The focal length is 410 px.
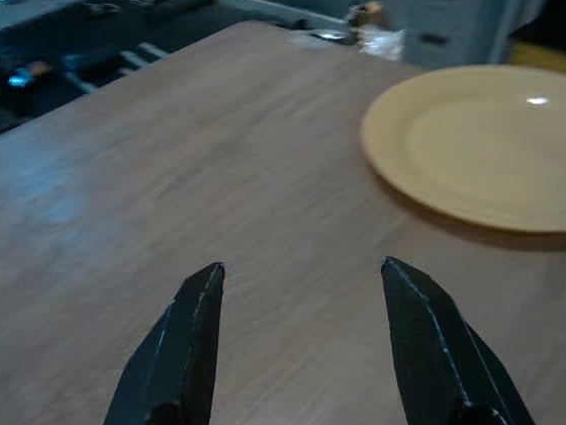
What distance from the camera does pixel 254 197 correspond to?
32.5 cm

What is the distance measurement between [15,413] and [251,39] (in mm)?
470

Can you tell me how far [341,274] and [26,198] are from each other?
28.4cm

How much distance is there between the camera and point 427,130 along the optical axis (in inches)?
13.54

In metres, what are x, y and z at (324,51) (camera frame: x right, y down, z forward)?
(0.049, -0.188, 0.492)

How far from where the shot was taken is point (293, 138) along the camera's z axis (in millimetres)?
376

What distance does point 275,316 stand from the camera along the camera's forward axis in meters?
0.25

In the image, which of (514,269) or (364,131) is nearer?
(514,269)

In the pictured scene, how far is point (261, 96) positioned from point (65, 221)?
22.5 cm

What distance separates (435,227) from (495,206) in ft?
0.13

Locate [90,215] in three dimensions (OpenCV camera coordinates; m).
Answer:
(-0.157, 0.002, 0.335)

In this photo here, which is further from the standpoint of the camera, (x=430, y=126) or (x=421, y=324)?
(x=430, y=126)

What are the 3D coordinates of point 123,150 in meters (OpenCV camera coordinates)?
(-0.152, -0.059, 0.396)

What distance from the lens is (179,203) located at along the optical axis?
0.33 metres

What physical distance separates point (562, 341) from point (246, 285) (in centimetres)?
17.6

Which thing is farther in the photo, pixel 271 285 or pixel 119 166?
pixel 119 166

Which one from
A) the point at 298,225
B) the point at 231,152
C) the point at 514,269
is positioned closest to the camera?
the point at 514,269

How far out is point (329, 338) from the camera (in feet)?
0.77

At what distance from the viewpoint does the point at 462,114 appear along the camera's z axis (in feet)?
1.16

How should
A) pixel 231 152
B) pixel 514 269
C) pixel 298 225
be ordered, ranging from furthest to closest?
pixel 231 152
pixel 298 225
pixel 514 269

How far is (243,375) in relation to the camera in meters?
0.22

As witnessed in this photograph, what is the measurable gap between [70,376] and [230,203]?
0.16 m

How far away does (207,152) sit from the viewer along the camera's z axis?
0.38 m
